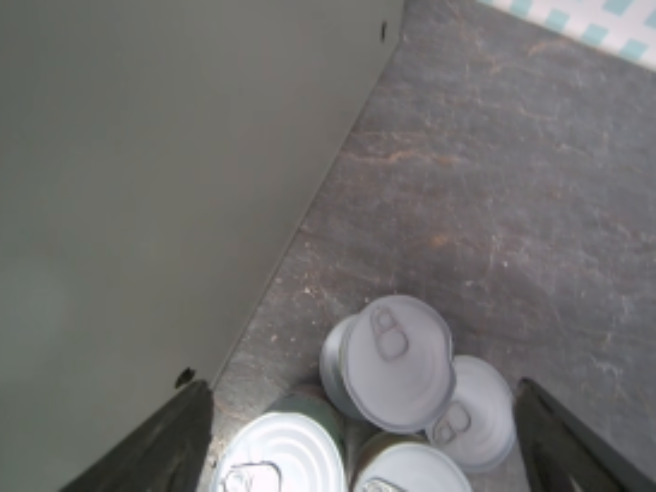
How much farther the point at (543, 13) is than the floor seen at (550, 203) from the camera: 9.4 cm.
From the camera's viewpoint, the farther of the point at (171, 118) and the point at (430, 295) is the point at (430, 295).
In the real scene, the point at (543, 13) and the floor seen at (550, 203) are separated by 32.2 cm, point to point.
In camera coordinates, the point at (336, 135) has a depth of 34.3 cm.
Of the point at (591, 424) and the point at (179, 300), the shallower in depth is the point at (179, 300).
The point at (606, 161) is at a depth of 34.7 cm.
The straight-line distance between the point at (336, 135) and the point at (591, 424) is 37.3 cm.
